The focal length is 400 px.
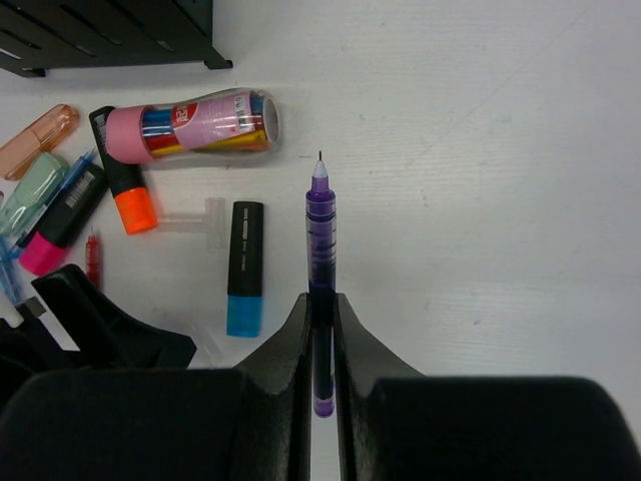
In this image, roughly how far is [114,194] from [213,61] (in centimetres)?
13.2

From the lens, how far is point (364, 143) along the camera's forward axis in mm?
301

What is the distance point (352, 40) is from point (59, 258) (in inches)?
11.82

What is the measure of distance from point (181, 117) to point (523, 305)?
0.926 ft

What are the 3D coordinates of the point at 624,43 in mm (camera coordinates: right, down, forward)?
(208, -143, 274)

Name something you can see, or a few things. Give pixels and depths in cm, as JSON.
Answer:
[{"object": "pink-gold tube", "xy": [196, 125], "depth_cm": 27.3}, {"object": "blue highlighter", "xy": [243, 265], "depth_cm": 30.3}, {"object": "purple pen", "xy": [321, 220], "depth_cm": 12.1}]

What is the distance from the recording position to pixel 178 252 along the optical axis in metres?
0.33

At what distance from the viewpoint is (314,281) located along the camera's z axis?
134mm

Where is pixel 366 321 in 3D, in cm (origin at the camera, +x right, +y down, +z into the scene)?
(2.9, 5.8, 30.7)

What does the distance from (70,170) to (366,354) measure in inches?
13.26

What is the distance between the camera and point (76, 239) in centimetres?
33.6

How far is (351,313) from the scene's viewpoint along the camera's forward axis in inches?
4.84

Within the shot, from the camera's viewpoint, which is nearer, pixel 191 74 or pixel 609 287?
pixel 609 287

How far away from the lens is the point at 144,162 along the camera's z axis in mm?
301

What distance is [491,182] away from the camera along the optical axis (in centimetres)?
29.0

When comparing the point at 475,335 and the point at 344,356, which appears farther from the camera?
the point at 475,335

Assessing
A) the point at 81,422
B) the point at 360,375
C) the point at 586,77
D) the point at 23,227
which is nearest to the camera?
the point at 81,422

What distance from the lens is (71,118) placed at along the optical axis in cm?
32.3
